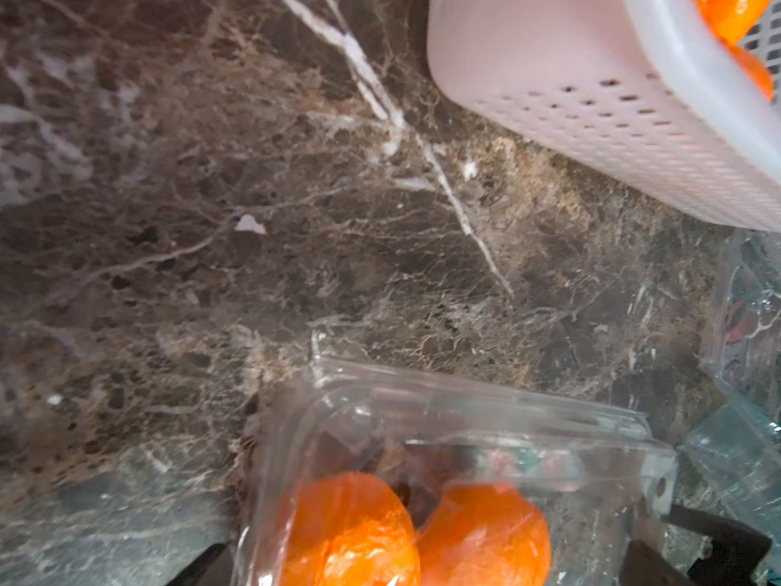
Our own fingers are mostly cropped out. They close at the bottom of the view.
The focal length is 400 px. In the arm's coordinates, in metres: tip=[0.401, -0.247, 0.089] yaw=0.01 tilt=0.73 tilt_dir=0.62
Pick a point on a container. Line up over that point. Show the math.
Container: pixel (479, 425)
Where the gripper would land: (360, 507)
Gap right in the picture ≈ 0.086 m
Gap up in the picture ≈ 0.001 m
Picture right, in the arm's axes = (cos(yaw), sin(yaw)) = (cos(0.01), sin(0.01)) = (1.000, 0.010)
Picture up, in the arm's axes = (-sin(yaw), cos(yaw)) = (-0.010, 1.000)
Move = gap right × picture right + gap up × picture up = 0.086 × (1.000, 0.010) + 0.001 × (-0.010, 1.000) = (0.086, 0.002) m
Target = tip + move = (0.401, -0.247) + (0.086, 0.002) = (0.487, -0.245) m
Length of the move = √(0.086² + 0.002²) = 0.086 m
Lined up already (within 0.02 m)? 0.086 ≥ 0.02, so no
